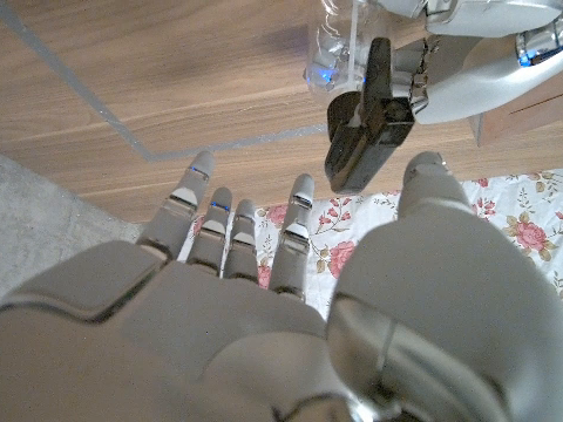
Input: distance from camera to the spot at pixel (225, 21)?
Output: ~10.6 inches
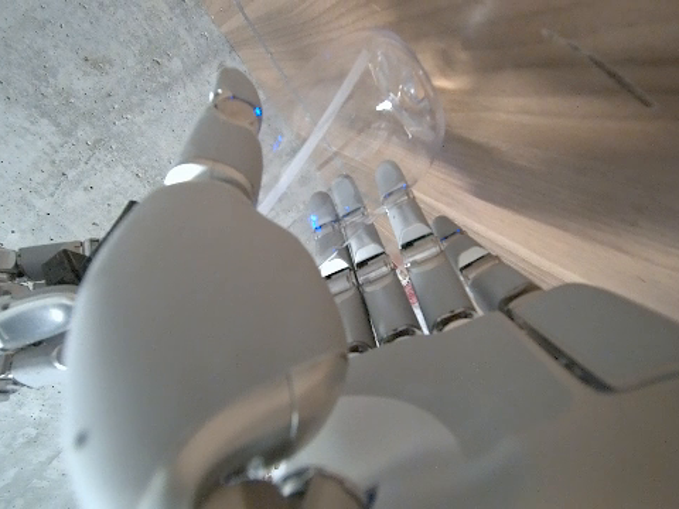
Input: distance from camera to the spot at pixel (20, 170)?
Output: ~19.7 inches
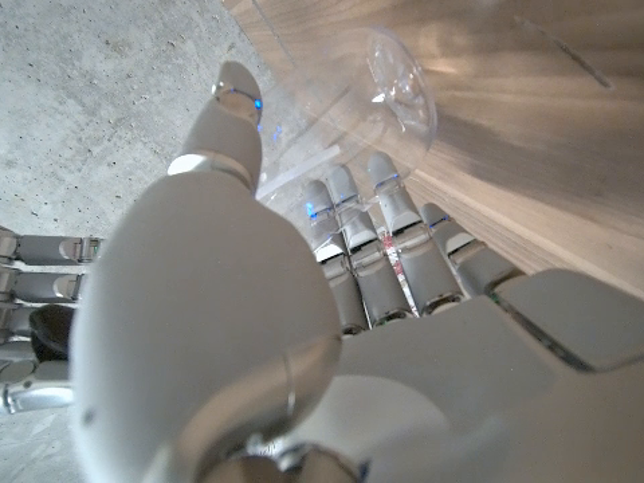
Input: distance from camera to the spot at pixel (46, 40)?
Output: ~19.1 inches
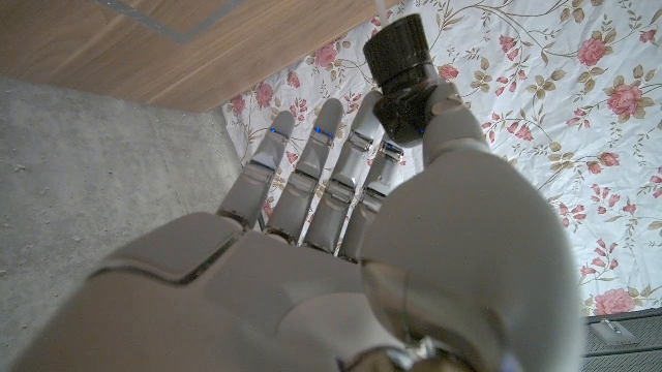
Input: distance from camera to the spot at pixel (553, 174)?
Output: ~21.0 inches
